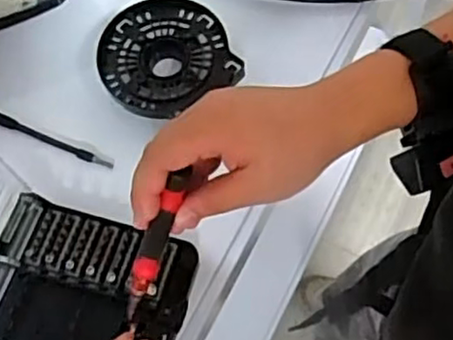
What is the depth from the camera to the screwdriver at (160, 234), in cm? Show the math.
Opposite edges: (182, 168), (129, 320)
Actual size across the view ≈ 10.4 cm
Apparent size = √((182 − 129)² + (320 − 168)²) = 161 px
Focal length ≈ 660 px
Depth = focal length × actual size ÷ apparent size = 660 × 10.4 ÷ 161 = 42.6 cm
